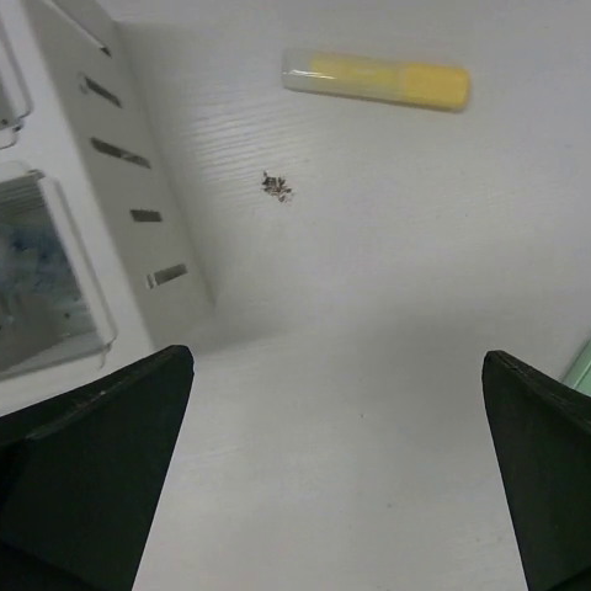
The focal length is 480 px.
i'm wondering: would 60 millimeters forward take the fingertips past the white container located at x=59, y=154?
No

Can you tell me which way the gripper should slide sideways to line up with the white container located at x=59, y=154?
left

